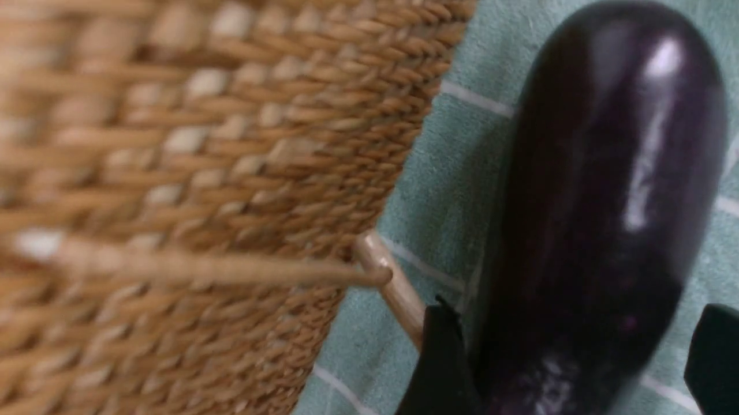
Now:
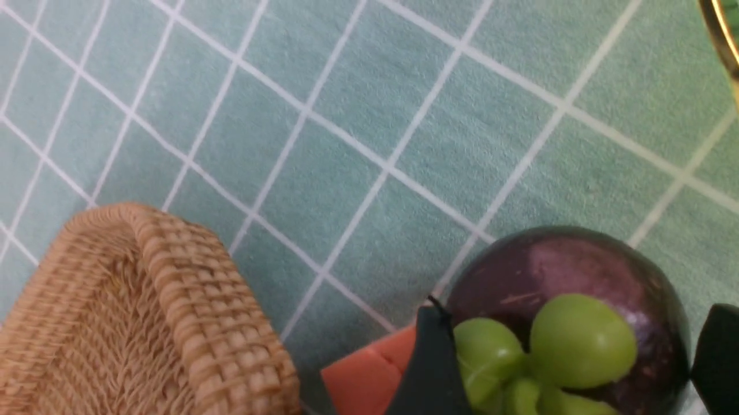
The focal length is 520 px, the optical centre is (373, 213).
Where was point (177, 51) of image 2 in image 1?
out of view
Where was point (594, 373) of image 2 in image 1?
out of view
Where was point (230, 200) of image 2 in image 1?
out of view
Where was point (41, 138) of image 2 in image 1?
out of view
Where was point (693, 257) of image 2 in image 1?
out of view
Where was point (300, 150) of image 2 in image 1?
out of view
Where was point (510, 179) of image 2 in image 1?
out of view
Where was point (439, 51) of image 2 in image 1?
out of view
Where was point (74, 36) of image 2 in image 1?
out of view
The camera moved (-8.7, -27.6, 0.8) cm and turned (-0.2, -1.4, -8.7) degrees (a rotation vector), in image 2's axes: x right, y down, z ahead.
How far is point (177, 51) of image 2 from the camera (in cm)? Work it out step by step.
In image 1: out of view, so can't triangulate
Depth ≈ 24.3 cm
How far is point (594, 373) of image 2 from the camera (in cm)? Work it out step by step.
In image 1: out of view, so can't triangulate
Depth ≈ 10.3 cm
